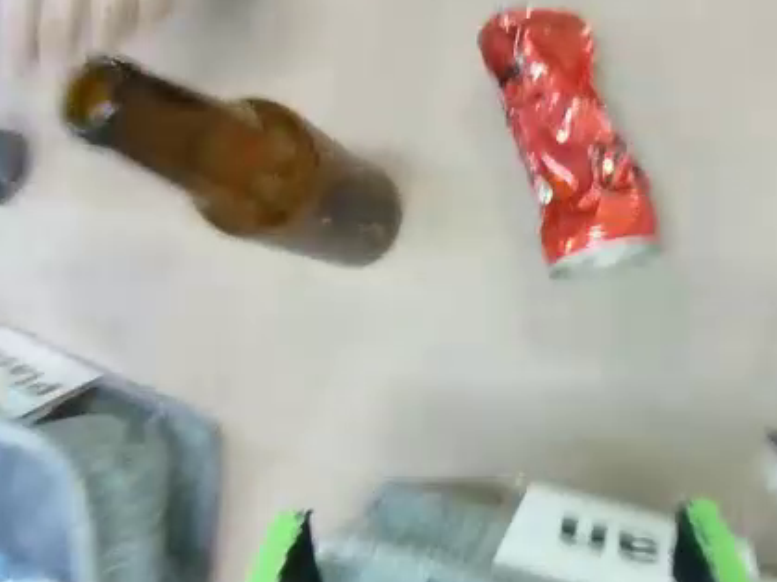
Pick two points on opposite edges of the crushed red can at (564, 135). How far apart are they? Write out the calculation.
Real size: about 4.3 cm
Endpoints: (517, 150), (611, 121)
Apparent size = sqrt((611 - 517)^2 + (150 - 121)^2) = 98 px
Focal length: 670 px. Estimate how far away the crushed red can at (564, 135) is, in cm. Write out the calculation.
Depth = focal length * real size / apparent size = 670 * 4.3 / 98 = 29.4 cm
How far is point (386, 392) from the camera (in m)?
0.33
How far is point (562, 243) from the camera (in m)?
0.27
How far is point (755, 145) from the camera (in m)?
0.30
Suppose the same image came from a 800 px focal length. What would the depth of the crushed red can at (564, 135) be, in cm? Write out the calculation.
Depth = focal length * real size / apparent size = 800 * 4.3 / 98 = 35.1 cm
